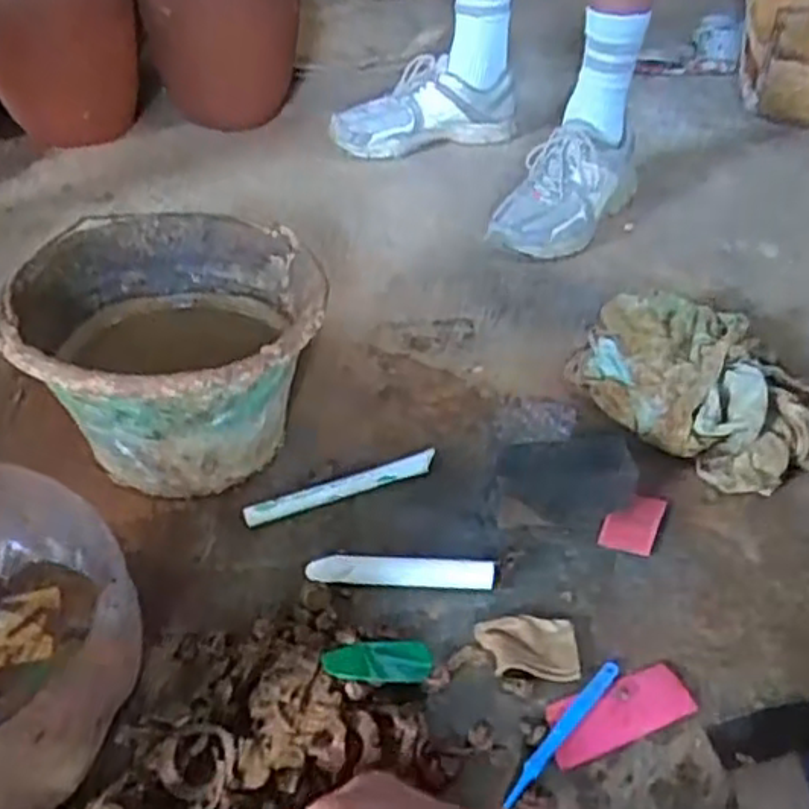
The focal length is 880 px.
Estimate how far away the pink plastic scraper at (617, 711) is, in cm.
63.8
